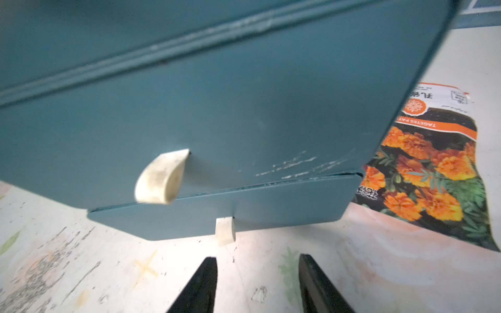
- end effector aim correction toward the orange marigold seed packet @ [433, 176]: 6.4 in right, 0.2 in up
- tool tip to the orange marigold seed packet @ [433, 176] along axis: 3.0 in
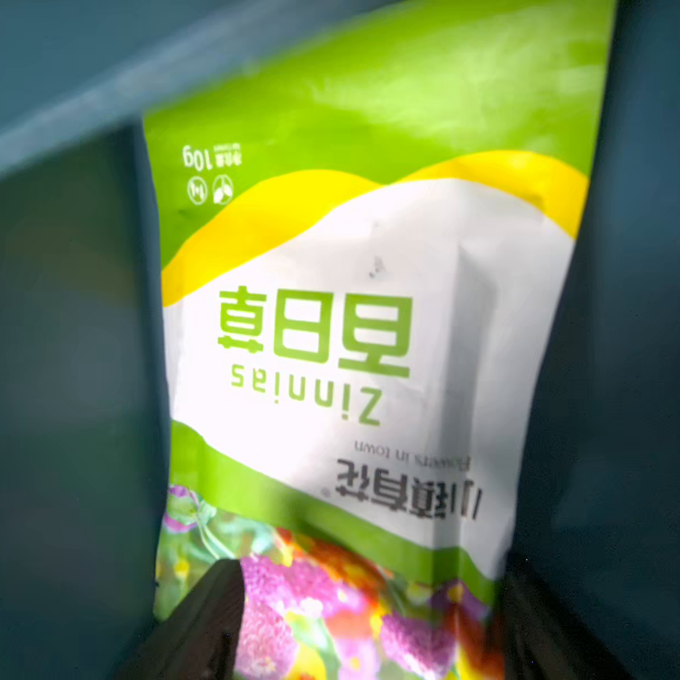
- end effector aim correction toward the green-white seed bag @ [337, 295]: 0.2 in left, 2.3 in up
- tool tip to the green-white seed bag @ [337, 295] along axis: 1.0 in
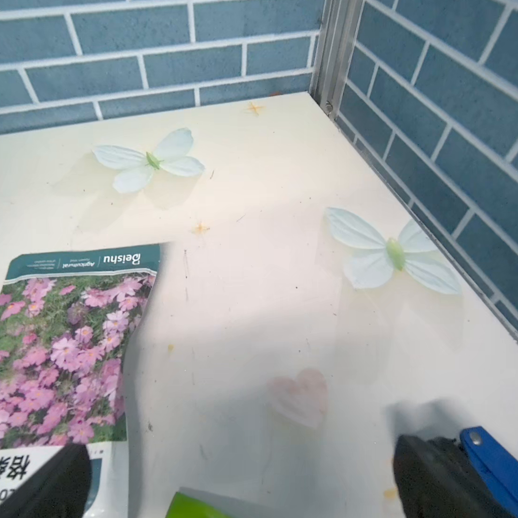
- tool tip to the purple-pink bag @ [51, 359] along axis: 3.4 in
